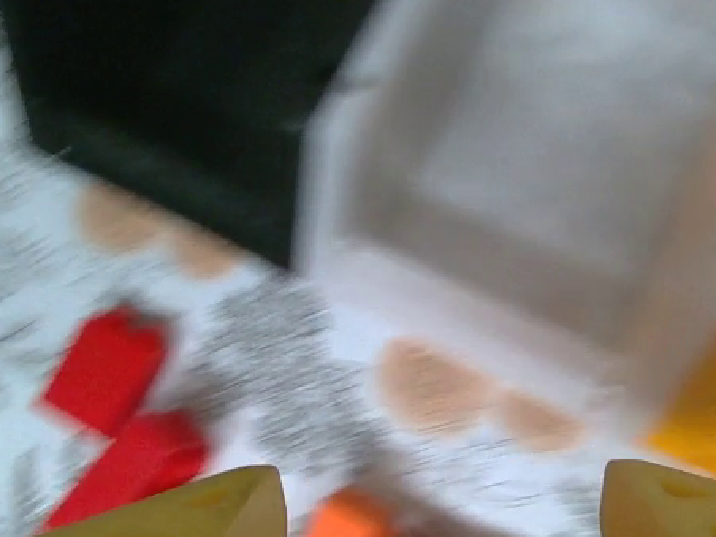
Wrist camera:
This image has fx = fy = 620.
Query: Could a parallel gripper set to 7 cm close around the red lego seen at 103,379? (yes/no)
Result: Yes.
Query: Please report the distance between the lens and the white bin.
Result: 25.1 cm.
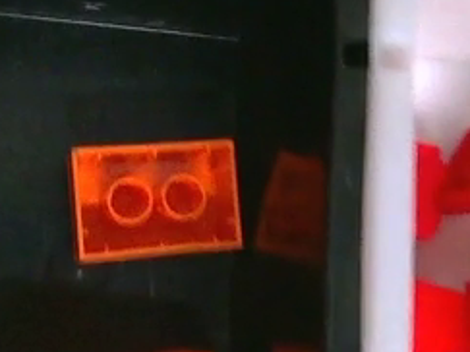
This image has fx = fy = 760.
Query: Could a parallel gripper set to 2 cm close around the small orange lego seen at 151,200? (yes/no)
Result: No.
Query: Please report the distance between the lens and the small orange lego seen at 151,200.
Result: 21.6 cm.
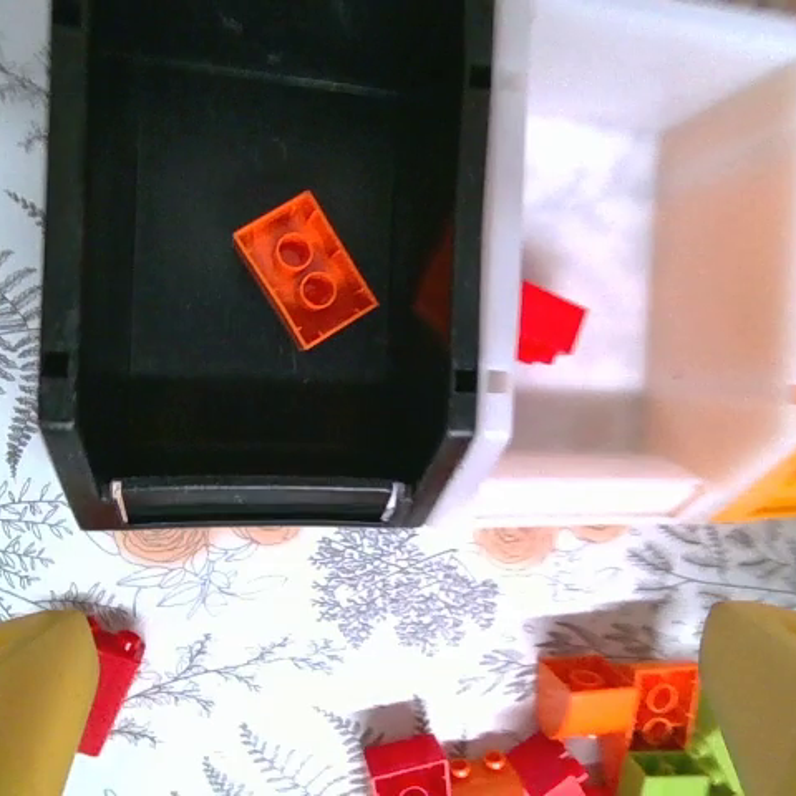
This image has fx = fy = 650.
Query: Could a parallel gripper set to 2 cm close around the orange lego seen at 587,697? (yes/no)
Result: No.
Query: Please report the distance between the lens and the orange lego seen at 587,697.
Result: 26.1 cm.
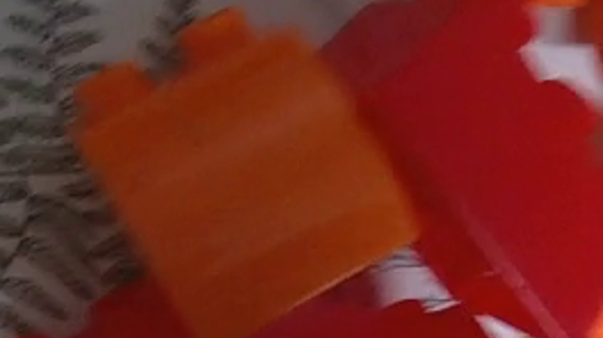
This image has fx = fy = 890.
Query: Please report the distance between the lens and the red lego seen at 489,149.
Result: 11.0 cm.
